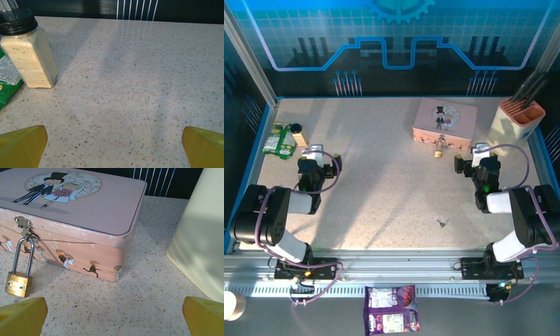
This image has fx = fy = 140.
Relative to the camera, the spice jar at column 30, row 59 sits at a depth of 6.8 in.
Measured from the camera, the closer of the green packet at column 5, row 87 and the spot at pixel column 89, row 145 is the spot at pixel column 89, row 145.
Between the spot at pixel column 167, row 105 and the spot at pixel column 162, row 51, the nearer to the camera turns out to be the spot at pixel column 167, row 105.
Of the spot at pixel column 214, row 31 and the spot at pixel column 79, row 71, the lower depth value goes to the spot at pixel column 79, row 71.
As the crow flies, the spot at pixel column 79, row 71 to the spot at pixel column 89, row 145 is 5.2 in.
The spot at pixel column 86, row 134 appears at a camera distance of 6.7 in.
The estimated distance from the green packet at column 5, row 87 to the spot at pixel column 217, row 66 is 14.7 in.
